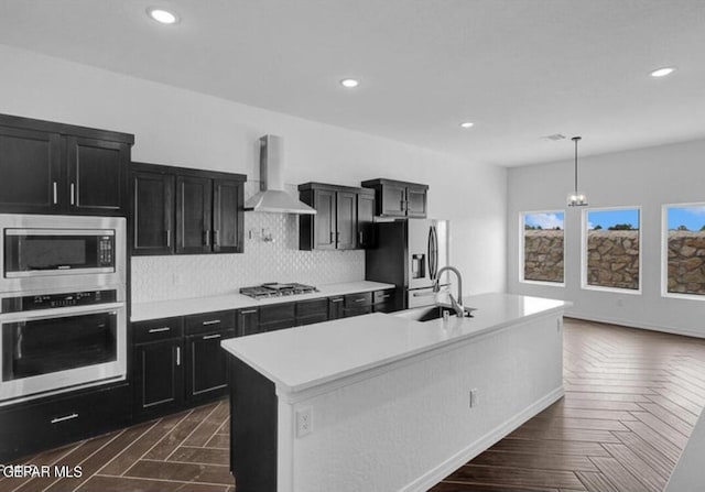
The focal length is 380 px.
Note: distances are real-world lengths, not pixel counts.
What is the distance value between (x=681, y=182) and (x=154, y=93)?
7351 mm

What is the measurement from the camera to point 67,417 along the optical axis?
271cm

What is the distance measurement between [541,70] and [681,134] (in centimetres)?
371

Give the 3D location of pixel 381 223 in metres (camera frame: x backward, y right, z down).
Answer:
(-5.12, 0.39, -0.29)

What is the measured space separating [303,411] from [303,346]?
0.47 m

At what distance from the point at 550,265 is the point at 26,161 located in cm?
795

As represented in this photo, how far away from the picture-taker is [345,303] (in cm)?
435

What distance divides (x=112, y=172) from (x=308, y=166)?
2359mm

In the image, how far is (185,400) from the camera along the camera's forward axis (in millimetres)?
3258

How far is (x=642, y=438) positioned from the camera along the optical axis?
291 cm

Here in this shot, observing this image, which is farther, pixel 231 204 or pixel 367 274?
pixel 367 274

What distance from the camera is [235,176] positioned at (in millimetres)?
3861

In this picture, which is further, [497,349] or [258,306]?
[258,306]

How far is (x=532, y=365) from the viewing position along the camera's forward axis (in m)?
3.20

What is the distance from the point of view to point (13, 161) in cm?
251

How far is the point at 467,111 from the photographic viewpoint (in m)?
4.47

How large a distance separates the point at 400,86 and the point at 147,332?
314cm

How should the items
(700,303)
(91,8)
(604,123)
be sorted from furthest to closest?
(700,303), (604,123), (91,8)

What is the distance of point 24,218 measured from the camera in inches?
99.3

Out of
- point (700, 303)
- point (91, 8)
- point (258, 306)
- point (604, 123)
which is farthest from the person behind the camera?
point (700, 303)

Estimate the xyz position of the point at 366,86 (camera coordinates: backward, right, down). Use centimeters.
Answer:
(-371, 13, -155)

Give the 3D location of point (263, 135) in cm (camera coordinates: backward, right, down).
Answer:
(-435, -101, -125)

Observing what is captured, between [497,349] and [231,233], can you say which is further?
[231,233]
